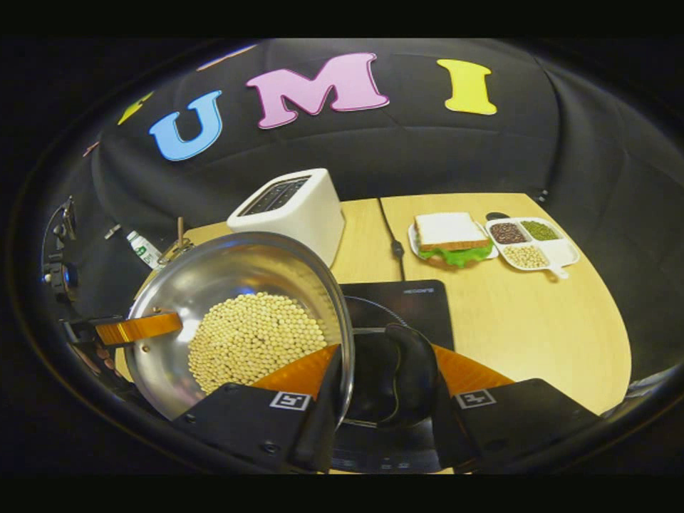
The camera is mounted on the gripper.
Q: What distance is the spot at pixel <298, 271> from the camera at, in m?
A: The depth is 0.198 m.
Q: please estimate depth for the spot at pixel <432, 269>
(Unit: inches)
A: Estimated at 11.9 in.
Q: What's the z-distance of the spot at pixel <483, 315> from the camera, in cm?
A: Roughly 21.5 cm from the viewpoint.
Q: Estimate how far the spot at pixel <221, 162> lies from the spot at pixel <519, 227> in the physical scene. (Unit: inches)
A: Roughly 33.9 in in a straight line.
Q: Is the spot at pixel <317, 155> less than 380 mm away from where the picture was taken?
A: No.
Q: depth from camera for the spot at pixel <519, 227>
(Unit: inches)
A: Close to 12.2 in.
